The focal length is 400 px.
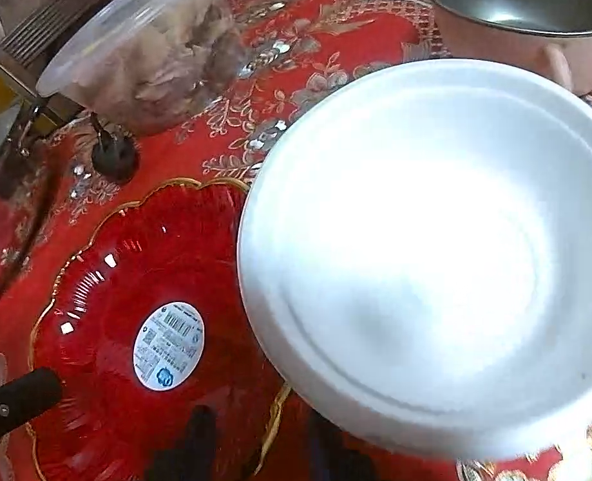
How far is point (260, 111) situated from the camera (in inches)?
9.52

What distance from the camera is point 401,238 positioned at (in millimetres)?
143

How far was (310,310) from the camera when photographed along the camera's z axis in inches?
4.58

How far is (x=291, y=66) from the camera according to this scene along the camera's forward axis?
0.255 meters

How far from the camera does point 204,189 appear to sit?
0.592 feet

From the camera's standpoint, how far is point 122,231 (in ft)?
0.636

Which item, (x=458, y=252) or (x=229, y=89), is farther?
(x=229, y=89)

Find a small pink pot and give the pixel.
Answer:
(524, 13)

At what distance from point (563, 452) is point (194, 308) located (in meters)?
0.163

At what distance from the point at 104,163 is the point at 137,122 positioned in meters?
0.040

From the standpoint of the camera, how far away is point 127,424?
15.7cm

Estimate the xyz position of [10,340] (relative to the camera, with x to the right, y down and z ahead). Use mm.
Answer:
(-221, 69, 242)

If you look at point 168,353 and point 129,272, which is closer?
point 168,353

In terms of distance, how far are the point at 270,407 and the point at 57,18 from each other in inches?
32.45

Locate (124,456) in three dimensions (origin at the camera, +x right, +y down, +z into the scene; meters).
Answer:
(-0.076, 0.095, 0.146)

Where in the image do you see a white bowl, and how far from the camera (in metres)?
[453,270], 0.136 metres

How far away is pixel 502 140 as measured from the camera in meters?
0.129

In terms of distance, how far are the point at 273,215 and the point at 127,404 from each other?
116 mm

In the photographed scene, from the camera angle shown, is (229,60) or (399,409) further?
(229,60)
